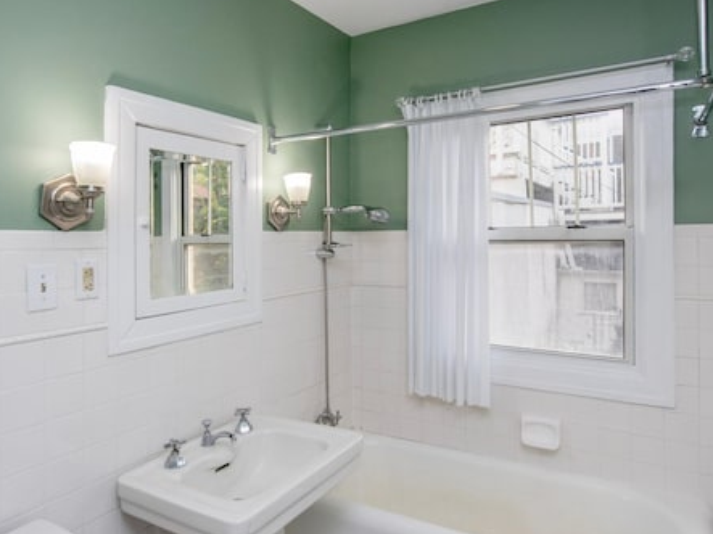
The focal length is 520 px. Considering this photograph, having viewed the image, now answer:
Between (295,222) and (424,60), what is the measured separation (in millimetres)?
1062

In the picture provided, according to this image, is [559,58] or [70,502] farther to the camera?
[559,58]

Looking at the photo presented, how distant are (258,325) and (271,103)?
0.97 metres

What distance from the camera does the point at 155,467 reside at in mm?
1654

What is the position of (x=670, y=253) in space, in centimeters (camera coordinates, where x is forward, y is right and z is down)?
(215, 124, -6)

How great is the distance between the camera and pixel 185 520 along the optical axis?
1416mm

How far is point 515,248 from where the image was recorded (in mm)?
2537

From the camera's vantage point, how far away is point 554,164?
2.44 meters

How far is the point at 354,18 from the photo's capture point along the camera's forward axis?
8.59 ft

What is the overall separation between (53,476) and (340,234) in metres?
1.74

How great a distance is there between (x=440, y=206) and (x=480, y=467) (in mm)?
1202

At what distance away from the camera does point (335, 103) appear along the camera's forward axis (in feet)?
8.96

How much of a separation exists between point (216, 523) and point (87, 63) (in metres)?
1.36

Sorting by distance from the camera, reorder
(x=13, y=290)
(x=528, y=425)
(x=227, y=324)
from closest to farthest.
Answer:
(x=13, y=290)
(x=227, y=324)
(x=528, y=425)

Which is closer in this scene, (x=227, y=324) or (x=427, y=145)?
(x=227, y=324)

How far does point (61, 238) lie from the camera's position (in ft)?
4.75

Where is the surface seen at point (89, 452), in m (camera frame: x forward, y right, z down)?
(1.53, -0.80, 0.55)

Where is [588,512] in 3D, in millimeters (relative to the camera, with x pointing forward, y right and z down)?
(2192, 929, 988)

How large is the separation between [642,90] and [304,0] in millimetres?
1521

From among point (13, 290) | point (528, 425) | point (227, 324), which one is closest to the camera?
point (13, 290)

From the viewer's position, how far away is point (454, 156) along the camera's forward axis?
8.10 feet

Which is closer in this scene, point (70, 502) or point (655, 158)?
point (70, 502)

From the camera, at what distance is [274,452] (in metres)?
1.95
